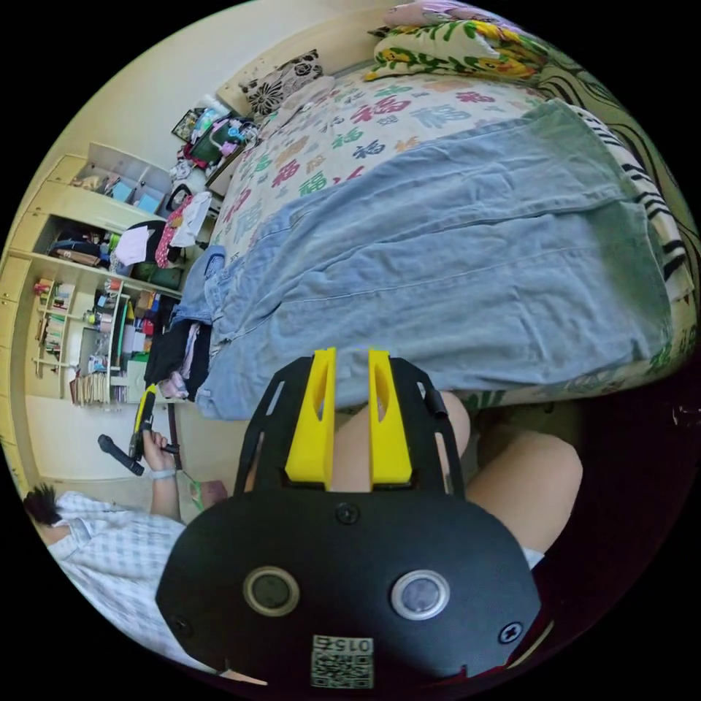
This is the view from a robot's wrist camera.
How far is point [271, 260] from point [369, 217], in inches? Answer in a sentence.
distance from point [271, 260] to point [369, 217] is roughly 9.8 in
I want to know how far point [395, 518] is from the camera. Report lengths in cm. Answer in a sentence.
Point [395, 518] appears at a camera distance of 4.4 cm.
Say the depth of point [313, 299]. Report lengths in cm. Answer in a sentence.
Relative to the camera, point [313, 299] sits at a depth of 33.3 cm.
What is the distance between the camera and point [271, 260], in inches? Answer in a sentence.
The distance between the lens and point [271, 260] is 16.7 in.
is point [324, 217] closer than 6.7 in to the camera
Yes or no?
No
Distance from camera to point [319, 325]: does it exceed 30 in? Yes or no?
No
